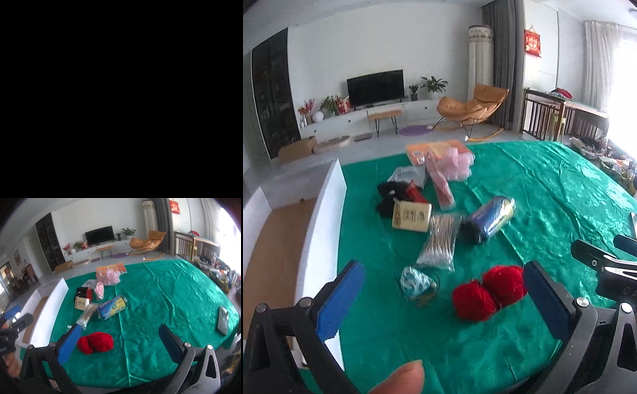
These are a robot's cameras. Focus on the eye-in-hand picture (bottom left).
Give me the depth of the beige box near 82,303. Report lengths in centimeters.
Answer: 39.6 cm
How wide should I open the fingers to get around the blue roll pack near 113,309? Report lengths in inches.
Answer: 2.2 in
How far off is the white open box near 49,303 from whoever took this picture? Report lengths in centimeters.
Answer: 36.6 cm
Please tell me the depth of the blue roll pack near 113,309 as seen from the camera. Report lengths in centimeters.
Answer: 33.4 cm
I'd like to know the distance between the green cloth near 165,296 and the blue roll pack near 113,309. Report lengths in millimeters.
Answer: 245 mm
